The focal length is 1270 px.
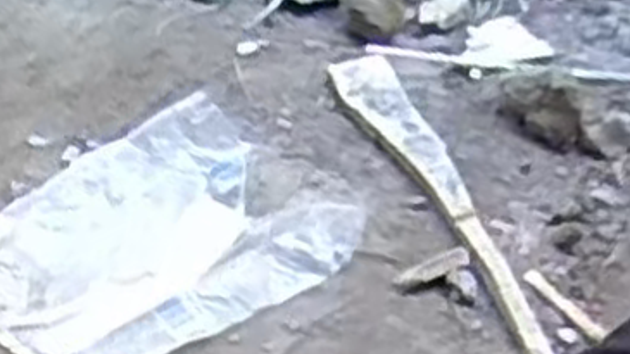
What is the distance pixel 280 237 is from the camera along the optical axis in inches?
32.71

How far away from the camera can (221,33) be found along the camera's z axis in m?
1.057

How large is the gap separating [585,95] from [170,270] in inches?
14.63

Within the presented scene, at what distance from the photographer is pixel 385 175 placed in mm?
921

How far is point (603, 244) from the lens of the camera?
0.864 metres

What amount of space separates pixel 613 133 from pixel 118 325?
1.347 feet

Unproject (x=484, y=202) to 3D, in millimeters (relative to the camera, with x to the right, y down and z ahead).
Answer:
(121, 19, 909)

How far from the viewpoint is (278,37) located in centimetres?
107.3

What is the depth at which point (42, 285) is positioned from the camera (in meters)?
0.793

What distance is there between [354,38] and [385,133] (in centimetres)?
14.6

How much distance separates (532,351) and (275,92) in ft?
1.086

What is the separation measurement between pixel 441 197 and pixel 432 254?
0.210 ft

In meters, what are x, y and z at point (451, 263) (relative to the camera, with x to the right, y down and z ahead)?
(0.089, 0.056, 0.826)

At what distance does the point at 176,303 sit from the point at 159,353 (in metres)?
0.042

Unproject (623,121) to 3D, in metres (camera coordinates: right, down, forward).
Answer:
(0.235, -0.042, 0.967)

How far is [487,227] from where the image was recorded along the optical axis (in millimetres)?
876

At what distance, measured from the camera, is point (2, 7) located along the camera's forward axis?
1.070m

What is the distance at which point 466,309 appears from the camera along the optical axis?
806 millimetres
